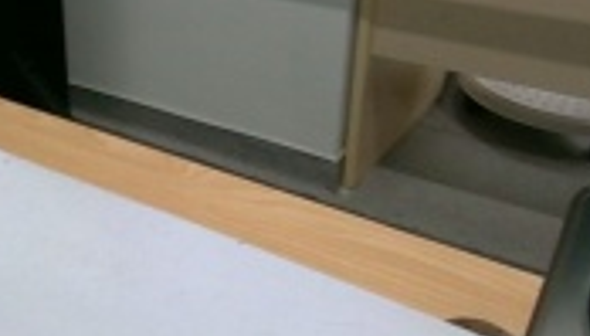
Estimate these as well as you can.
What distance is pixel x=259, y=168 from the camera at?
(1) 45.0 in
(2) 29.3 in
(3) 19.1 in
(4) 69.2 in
4
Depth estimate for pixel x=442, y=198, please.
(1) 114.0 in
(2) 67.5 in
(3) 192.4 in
2
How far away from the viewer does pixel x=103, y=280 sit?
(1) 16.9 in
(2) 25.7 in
1
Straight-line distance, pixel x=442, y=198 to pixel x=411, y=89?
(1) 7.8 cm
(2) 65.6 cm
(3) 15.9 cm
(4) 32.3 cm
4
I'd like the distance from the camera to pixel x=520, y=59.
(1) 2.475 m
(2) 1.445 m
2
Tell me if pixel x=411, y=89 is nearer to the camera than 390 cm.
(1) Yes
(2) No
1
